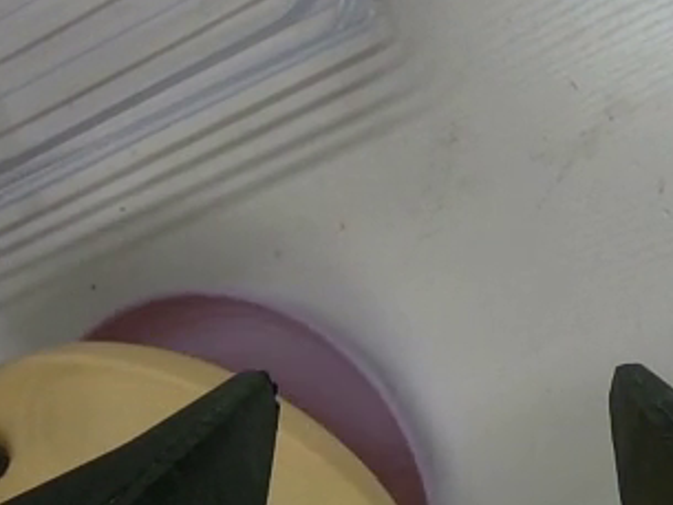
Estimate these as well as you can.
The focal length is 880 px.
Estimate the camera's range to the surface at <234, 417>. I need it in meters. about 0.127 meters
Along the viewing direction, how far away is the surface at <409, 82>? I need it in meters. about 0.356 meters
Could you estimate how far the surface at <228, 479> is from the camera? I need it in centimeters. about 12.3 centimeters
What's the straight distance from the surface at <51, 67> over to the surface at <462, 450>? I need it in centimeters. about 25.3 centimeters
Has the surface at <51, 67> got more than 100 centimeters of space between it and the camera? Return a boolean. false
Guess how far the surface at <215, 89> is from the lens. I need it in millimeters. about 390 millimeters
